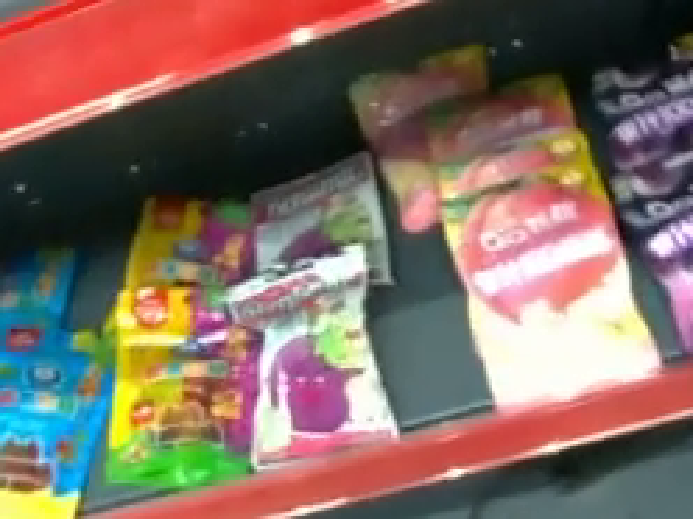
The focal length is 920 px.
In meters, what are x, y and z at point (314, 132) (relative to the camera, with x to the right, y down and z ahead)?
(-0.028, -0.105, 0.779)

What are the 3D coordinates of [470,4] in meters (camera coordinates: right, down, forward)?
(0.094, -0.194, 0.725)

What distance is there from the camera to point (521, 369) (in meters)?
0.63

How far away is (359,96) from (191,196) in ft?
0.54

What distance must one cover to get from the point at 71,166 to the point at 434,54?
310mm

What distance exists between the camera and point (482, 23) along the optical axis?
73.6 centimetres

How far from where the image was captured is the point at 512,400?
24.68 inches

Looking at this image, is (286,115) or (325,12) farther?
(286,115)

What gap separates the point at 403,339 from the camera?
67.2cm

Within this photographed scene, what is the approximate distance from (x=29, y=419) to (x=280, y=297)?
0.694 feet

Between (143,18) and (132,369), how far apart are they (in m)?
0.42

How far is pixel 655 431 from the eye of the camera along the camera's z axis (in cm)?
97.0

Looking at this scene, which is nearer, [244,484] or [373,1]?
[373,1]

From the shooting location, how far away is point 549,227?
0.65m

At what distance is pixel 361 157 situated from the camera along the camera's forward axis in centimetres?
75.6

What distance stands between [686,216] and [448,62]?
0.22m

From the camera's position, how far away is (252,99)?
0.75 meters

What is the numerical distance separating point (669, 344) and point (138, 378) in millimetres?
376

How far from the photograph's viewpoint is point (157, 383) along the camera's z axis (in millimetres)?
676

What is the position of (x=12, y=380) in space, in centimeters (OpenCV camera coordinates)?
(-25.8, 9.4, 69.2)
